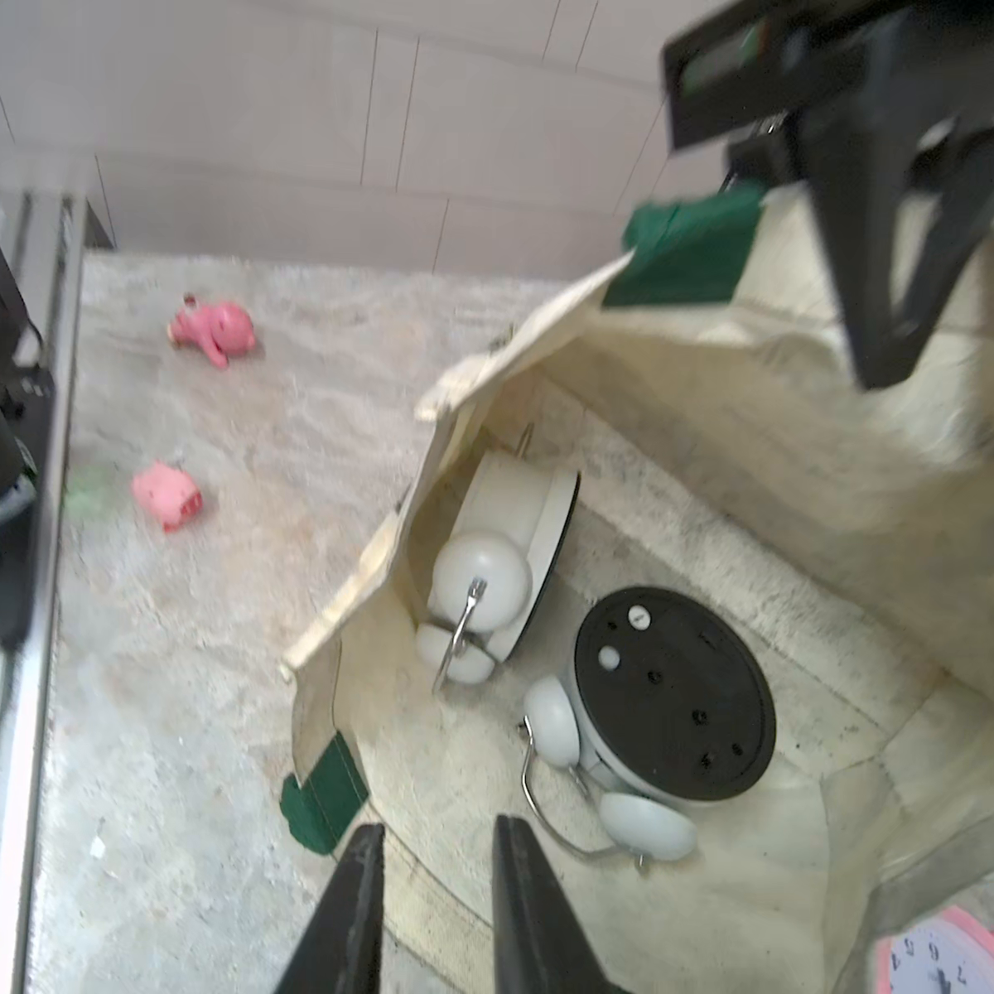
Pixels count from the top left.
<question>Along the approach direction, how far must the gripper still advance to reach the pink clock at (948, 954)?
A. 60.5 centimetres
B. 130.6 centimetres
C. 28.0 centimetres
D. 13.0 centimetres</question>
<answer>D</answer>
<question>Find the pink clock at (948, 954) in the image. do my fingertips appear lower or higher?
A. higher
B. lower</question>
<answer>A</answer>
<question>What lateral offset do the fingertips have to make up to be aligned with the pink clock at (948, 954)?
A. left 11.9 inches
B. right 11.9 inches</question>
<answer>B</answer>
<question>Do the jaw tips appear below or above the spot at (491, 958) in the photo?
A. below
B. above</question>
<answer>B</answer>
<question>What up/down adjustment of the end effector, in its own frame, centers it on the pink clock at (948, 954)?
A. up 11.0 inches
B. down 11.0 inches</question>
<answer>B</answer>
